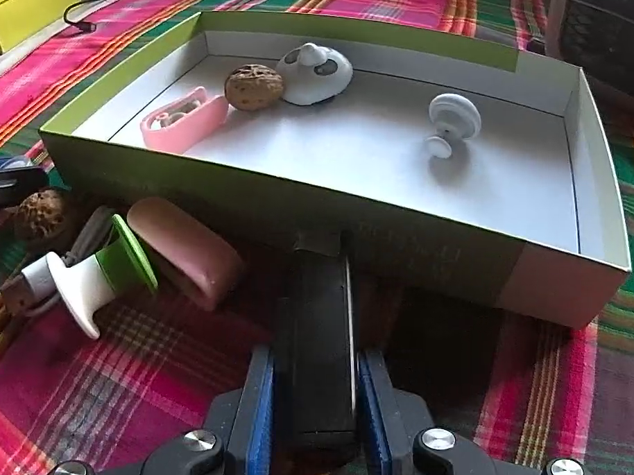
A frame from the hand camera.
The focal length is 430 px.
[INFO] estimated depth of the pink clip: 188 mm
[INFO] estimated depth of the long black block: 106 mm
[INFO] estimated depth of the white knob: 180 mm
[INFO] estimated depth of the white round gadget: 212 mm
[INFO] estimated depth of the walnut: 200 mm
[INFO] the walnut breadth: 31 mm
